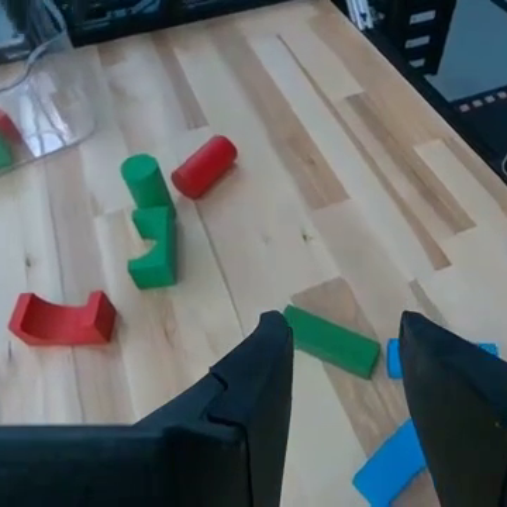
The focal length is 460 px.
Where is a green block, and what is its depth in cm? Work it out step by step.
Pixel: (334, 344)
Edge pixels: (321, 358), (336, 324)
Apparent size = sqrt((336 - 321)**2 + (358 - 324)**2) = 37 px
Physical size ~ 2.6 cm
Depth = focal length * physical size / apparent size = 460 * 2.6 / 37 = 32.3 cm
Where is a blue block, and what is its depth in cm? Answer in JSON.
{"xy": [393, 465], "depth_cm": 27.3}
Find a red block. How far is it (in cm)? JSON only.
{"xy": [47, 323], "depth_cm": 33.1}
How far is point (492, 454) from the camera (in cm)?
6.4
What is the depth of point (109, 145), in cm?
46.3
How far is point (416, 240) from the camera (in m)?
0.389
